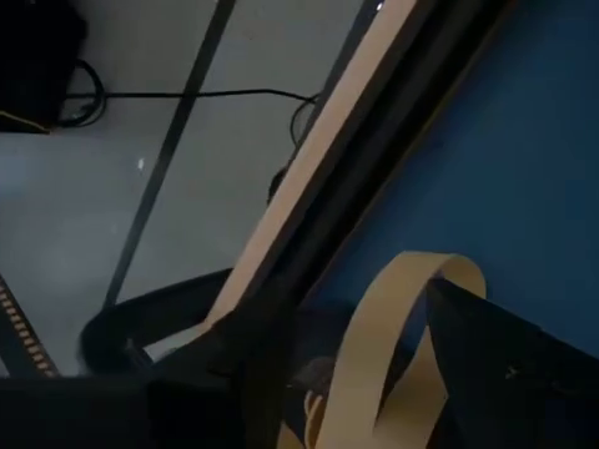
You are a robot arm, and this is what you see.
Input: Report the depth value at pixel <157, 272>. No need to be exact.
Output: The camera is 173 cm from pixel <157, 272>.
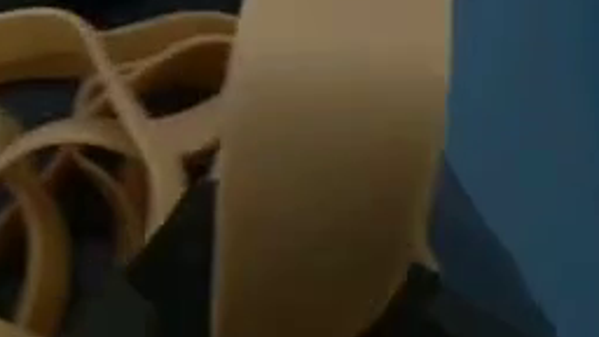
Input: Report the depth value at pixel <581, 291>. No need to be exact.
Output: The camera is 20 cm from pixel <581, 291>.
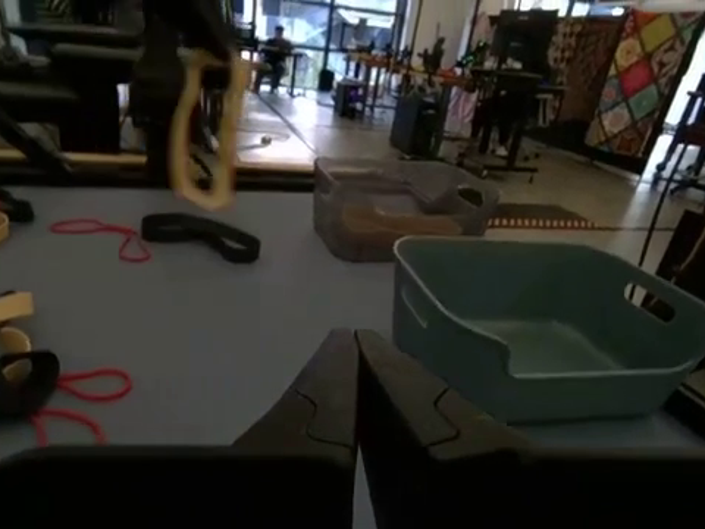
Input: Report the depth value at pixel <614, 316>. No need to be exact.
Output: The camera is 41 cm from pixel <614, 316>.
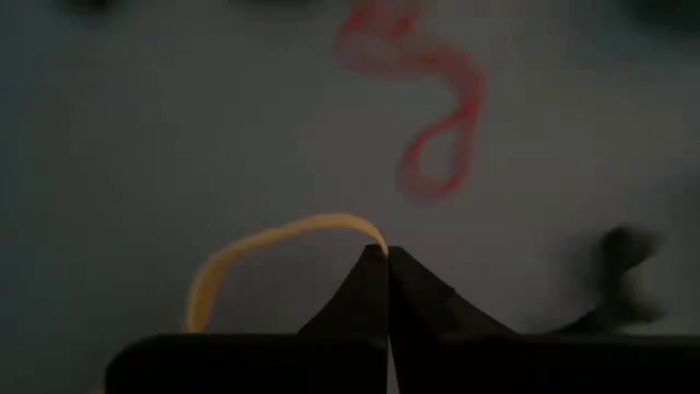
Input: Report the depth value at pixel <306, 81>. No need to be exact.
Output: The camera is 17 cm from pixel <306, 81>.
